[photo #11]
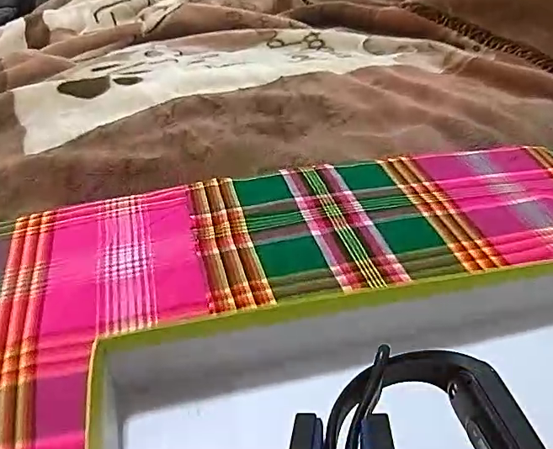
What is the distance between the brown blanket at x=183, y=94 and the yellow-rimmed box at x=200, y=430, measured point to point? Approximately 53.6 cm.
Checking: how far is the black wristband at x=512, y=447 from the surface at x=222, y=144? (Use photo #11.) About 48.8 cm apart.
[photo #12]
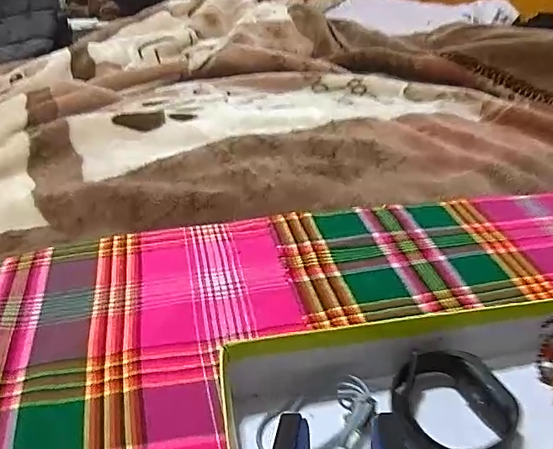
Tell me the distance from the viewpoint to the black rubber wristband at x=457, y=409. I'd say 22.4 cm.
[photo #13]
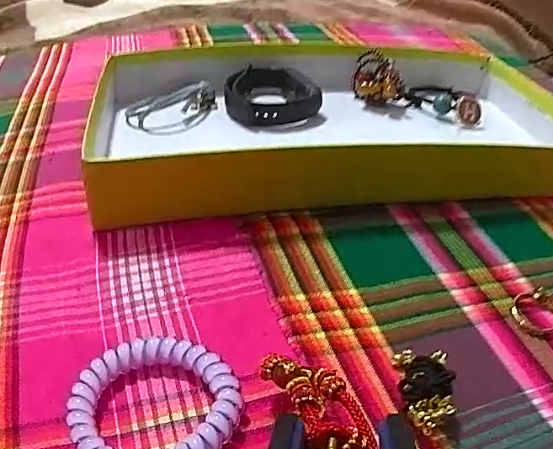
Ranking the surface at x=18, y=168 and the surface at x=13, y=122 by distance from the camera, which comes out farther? The more distant is the surface at x=13, y=122.
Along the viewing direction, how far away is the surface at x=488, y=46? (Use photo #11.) It's 84.1 cm away.
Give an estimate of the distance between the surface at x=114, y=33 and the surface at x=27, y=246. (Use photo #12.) About 98.0 cm.
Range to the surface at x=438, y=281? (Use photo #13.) About 20.3 cm.
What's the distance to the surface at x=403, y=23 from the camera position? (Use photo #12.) Roughly 144.8 cm.
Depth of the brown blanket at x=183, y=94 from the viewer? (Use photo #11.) I'd say 66.2 cm.
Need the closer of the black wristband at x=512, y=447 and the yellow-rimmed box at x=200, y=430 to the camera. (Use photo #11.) The black wristband is nearer the lens.
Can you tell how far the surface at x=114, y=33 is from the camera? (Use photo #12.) 128.4 cm, roughly.
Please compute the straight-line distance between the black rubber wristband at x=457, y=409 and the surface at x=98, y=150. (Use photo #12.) Roughly 59.2 cm in a straight line.
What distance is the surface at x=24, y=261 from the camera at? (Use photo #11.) That's 30.2 cm.
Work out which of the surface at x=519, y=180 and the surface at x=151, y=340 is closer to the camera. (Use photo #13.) The surface at x=151, y=340 is closer.
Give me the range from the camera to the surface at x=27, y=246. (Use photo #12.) Close to 48.5 cm.
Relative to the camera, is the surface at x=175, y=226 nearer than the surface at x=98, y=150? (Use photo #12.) yes
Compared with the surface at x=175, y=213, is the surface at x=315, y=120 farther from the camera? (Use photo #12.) yes
